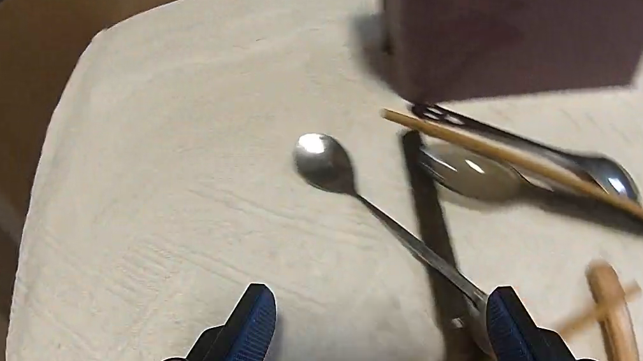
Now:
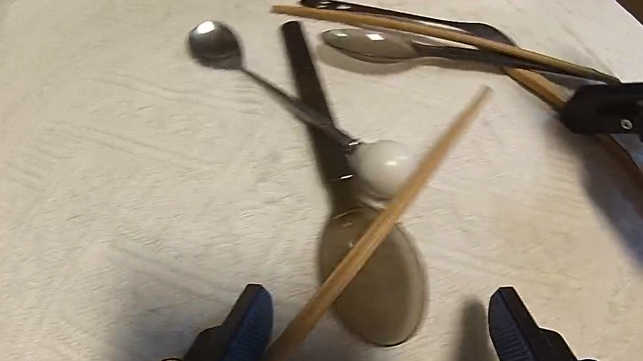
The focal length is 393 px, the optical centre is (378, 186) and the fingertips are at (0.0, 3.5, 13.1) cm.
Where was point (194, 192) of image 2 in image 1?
[308, 336]
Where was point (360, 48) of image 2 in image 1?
[478, 174]
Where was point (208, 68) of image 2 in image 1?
[317, 190]
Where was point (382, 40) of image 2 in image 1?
[498, 172]
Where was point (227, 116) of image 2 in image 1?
[341, 250]
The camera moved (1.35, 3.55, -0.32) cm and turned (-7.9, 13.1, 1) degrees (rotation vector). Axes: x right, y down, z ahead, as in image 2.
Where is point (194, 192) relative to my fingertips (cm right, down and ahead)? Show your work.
Same point in image 1: (308, 336)
Lens distortion: too large to triangulate
Depth ≈ 13.6 cm
Right of the camera ≈ -6.9 cm
Down from the camera ≈ 0.2 cm
Offset = (right, down, depth) - fingertips = (-6.9, 0.2, 13.6) - (0.0, 3.5, 13.1) = (-6.9, -3.3, 0.5) cm
Between the fingers? no
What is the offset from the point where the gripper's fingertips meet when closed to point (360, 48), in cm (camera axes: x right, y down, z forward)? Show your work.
Same point in image 1: (478, 174)
Lens distortion: too large to triangulate
Depth ≈ 18.2 cm
Right of the camera ≈ -0.9 cm
Down from the camera ≈ -6.7 cm
Offset = (right, down, depth) - fingertips = (-0.9, -6.7, 18.2) - (0.0, 3.5, 13.1) = (-0.9, -10.2, 5.1) cm
Between the fingers? no
